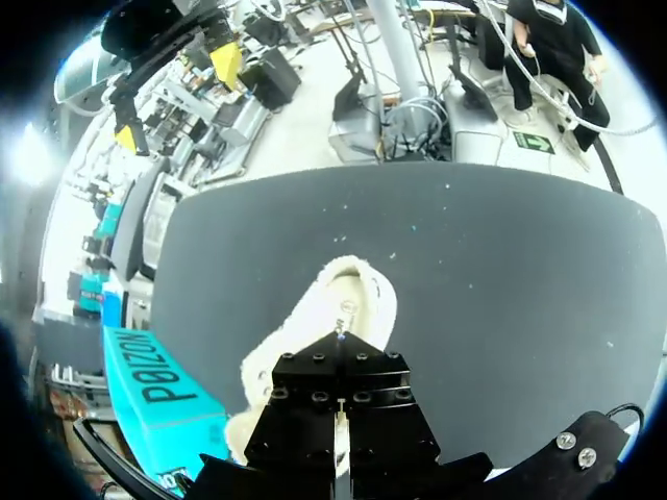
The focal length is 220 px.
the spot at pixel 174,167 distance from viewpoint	2.23 m
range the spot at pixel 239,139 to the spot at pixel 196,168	1.04 m
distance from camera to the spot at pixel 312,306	0.20 m
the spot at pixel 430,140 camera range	0.87 m
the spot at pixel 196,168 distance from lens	2.09 m
